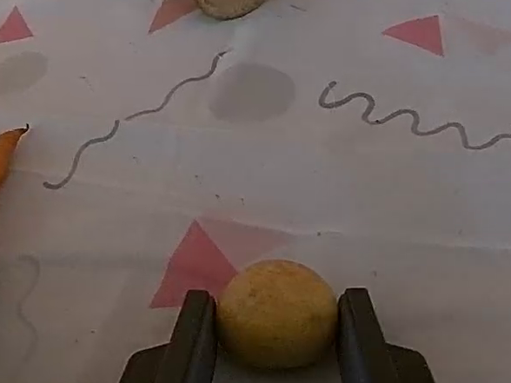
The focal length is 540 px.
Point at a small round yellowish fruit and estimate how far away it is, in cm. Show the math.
Pixel: (279, 326)
Edge pixels: (217, 315), (336, 315)
Span in pixels = 336 - 217 = 119 px
Physical span ~ 2.5 cm
Depth = focal length * physical span / span in pixels = 540 * 2.5 / 119 = 11.3 cm
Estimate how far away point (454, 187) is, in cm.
14.5
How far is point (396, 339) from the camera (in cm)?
11.6
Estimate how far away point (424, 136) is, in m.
0.159
